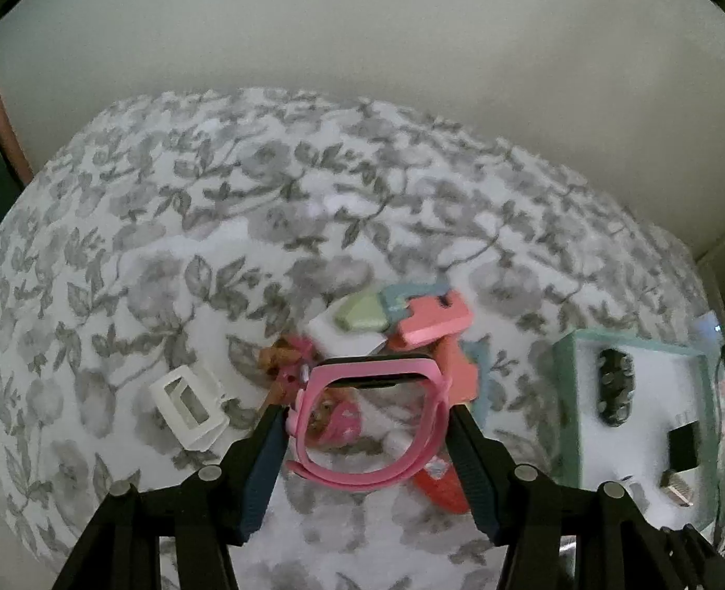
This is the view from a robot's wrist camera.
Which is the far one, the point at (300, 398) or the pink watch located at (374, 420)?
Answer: pink watch located at (374, 420)
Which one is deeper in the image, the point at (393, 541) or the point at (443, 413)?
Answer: point at (393, 541)
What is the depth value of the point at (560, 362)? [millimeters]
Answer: 231
